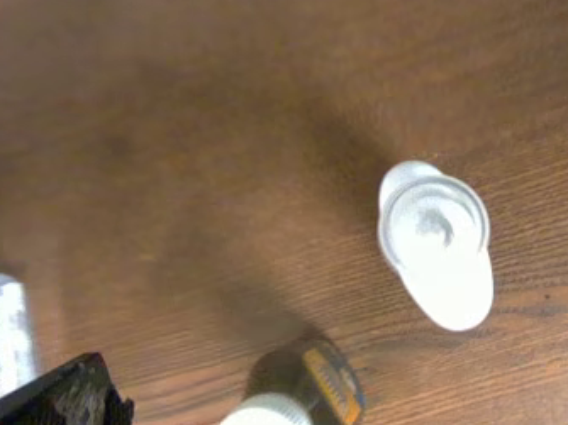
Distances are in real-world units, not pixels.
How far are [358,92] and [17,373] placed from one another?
0.23 m

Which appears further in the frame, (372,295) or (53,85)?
(53,85)

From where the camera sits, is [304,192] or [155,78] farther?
[155,78]

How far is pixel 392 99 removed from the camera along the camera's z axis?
0.29 metres

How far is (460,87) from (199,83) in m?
0.15

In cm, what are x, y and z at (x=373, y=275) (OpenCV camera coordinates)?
(4.7, 3.2, 28.3)

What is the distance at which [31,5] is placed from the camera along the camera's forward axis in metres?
0.36

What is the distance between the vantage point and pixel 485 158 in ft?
0.90

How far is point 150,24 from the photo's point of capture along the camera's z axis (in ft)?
1.09

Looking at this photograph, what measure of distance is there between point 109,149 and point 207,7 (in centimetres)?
9.9

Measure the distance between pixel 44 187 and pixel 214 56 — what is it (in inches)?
4.80

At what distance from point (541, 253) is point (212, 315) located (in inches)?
6.84

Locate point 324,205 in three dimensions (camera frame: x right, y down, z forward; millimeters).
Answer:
(23, -4, 294)

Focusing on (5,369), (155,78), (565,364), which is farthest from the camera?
(155,78)

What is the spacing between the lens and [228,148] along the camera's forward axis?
312 millimetres

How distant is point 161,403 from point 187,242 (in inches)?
3.32

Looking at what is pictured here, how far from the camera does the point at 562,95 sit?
265mm

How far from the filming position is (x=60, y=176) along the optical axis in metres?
0.34

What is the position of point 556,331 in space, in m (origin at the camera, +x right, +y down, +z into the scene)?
(0.134, 0.059, 0.255)

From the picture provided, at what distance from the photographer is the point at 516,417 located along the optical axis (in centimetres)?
25.6

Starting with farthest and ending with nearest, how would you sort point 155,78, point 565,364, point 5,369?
point 155,78, point 5,369, point 565,364

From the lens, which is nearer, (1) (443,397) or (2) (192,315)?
(1) (443,397)

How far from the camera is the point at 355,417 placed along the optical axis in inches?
9.53
